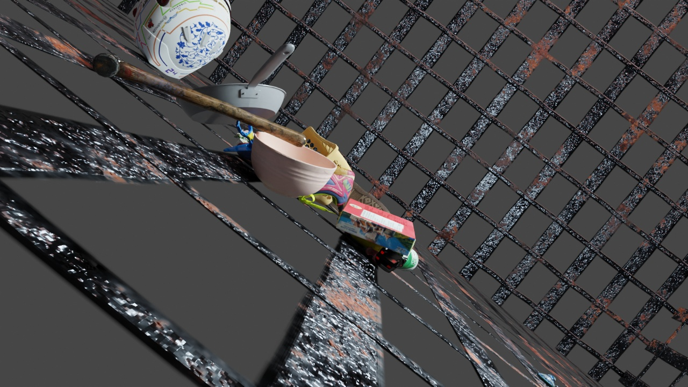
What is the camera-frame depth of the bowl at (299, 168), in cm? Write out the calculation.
Opposite edges: (252, 145), (333, 174)
True size across the line of sight ≈ 14.5 cm
Size in the image = √((333 - 252)² + (174 - 145)²) = 86 px
Focal length ≈ 490 px
Distance = focal length · true size / size in the image = 490 · 14.5 / 86 = 82.6 cm
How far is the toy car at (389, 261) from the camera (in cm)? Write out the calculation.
Opposite edges: (375, 254), (401, 266)
True size across the line of sight ≈ 5.4 cm
Size in the image = √((401 - 375)² + (266 - 254)²) = 29 px
Distance = focal length · true size / size in the image = 490 · 5.4 / 29 = 91.2 cm
